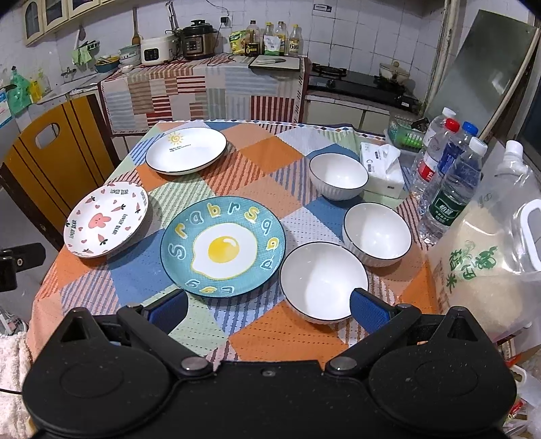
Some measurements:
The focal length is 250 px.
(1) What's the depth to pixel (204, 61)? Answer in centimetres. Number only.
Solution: 136.1
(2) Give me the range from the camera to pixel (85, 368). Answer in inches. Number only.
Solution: 1.7
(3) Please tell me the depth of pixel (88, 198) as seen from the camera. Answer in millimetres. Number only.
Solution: 553
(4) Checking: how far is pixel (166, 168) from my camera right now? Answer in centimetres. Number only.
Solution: 66.2
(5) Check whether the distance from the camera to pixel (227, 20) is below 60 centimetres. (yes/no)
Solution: No.
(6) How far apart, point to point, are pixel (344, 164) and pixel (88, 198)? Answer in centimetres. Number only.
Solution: 68.7
